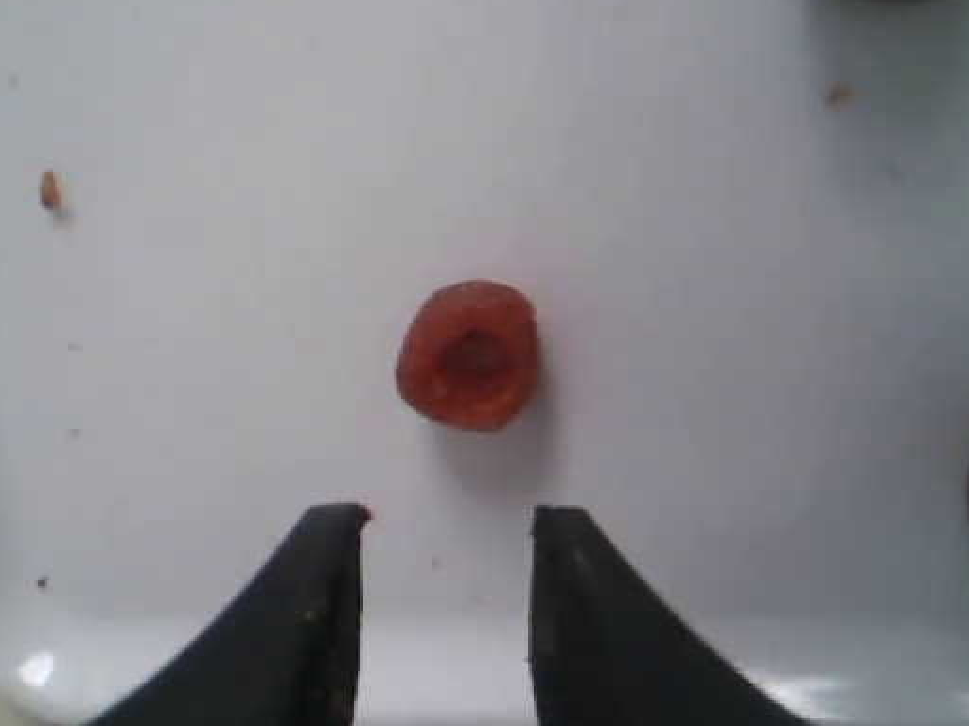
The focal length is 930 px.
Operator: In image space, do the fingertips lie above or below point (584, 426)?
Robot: below
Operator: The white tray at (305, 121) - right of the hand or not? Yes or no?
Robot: no
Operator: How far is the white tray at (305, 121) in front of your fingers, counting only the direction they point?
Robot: approx. 2.6 in
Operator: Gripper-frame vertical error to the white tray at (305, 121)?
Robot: up by 1.9 in
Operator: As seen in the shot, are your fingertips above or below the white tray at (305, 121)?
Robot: below
